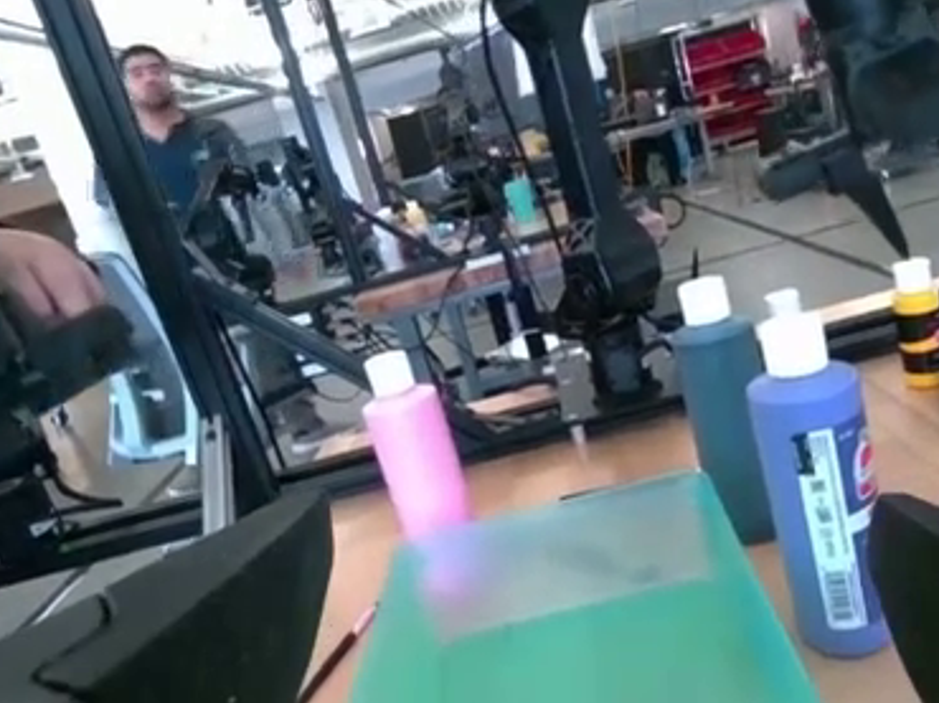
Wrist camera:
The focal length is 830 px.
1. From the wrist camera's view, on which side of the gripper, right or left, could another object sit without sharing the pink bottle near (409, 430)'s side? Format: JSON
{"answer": "right"}
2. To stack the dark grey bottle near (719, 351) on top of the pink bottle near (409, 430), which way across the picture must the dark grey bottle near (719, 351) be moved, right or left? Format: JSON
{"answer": "left"}
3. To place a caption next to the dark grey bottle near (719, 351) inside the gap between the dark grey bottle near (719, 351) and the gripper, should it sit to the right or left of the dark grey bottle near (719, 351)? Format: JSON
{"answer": "left"}
